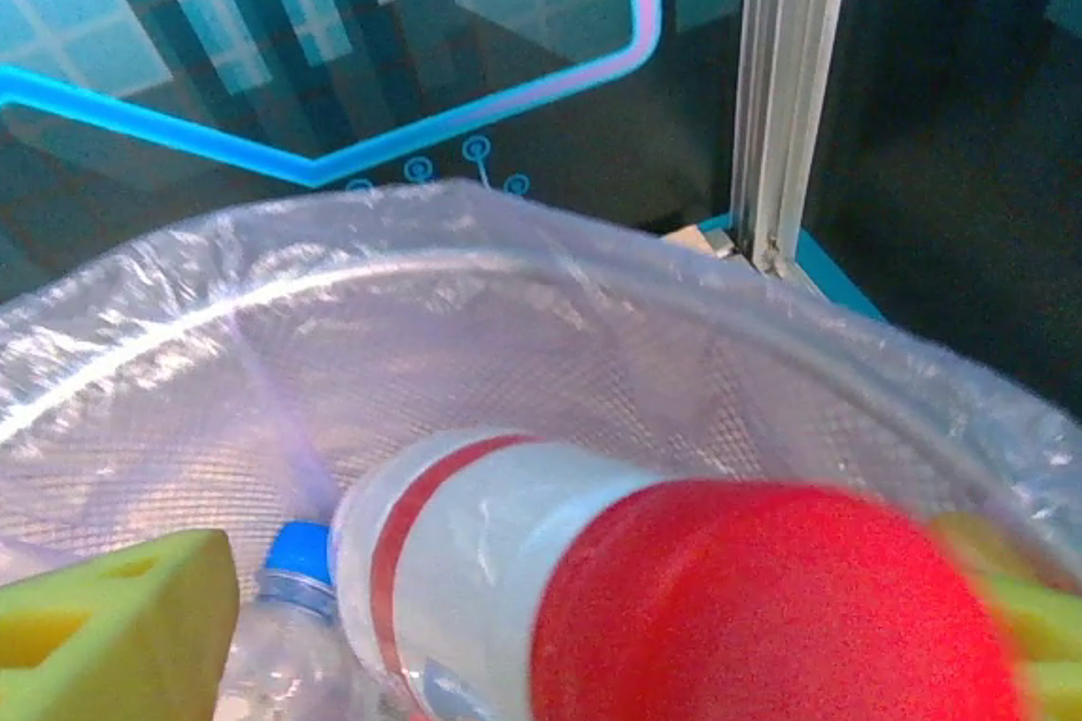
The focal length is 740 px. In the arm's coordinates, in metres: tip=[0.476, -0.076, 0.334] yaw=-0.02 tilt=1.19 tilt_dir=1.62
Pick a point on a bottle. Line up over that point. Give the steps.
Bottle: pixel (293, 682)
Going straight down, the gripper lands at: (508, 584)
Gap right in the image ≈ -0.080 m
Gap up in the image ≈ 0.019 m, ignoring height (the point only appears below the landing spot because of the viewpoint)
Image right, in the arm's axes = (cos(yaw), sin(yaw)) = (cos(-0.02), sin(-0.02)) = (1.000, -0.020)
Image up, in the arm's axes = (-sin(yaw), cos(yaw)) = (0.020, 1.000)
Move = gap right × image right + gap up × image up = -0.080 × (1.000, -0.020) + 0.019 × (0.020, 1.000) = (-0.080, 0.021) m
New position = tip + move = (0.476, -0.076) + (-0.080, 0.021) = (0.396, -0.055) m
Length of the move = √((-0.080)² + 0.021²) = 0.083 m
Lined up before moving (within 0.02 m)? 0.083 ≥ 0.02, so no
